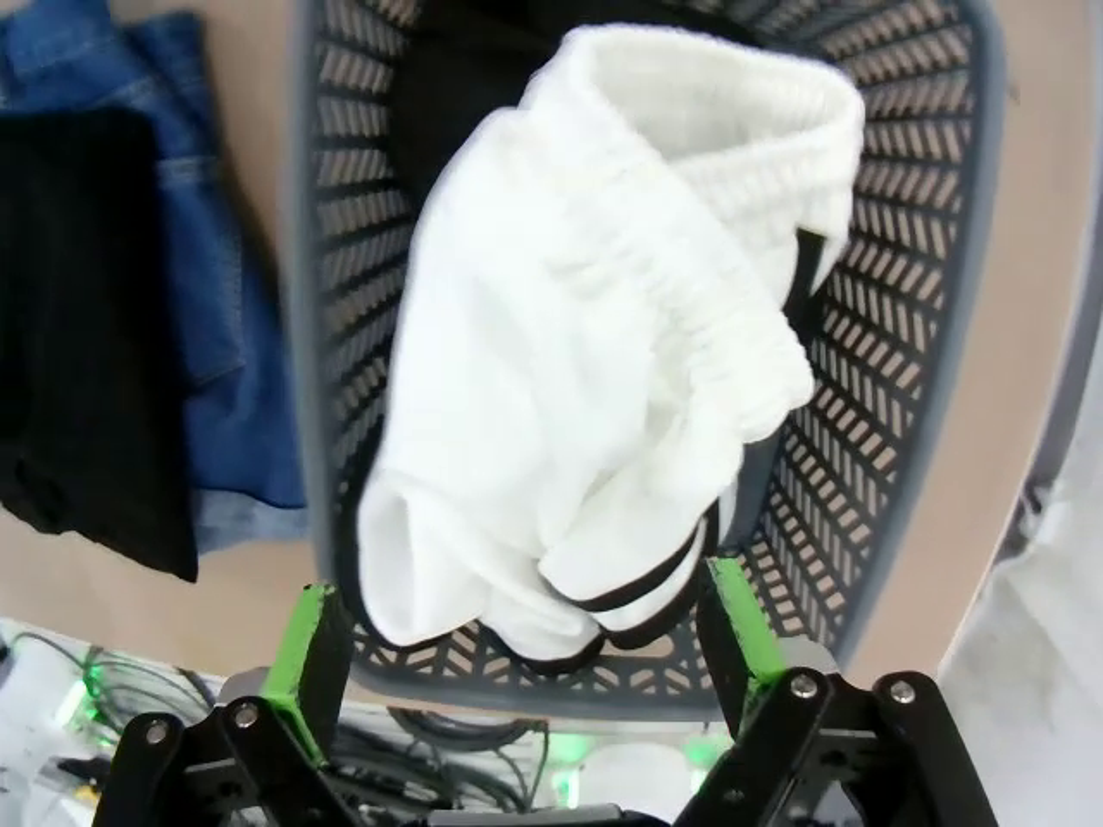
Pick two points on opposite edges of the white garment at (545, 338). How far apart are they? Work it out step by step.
Physical size ≈ 12.6 cm
Endpoints: (403, 308), (809, 395)
Apparent size = √((809 - 403)² + (395 - 308)²) = 415 px
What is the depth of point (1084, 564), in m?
1.04
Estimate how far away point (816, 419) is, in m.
0.29
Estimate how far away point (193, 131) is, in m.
0.24
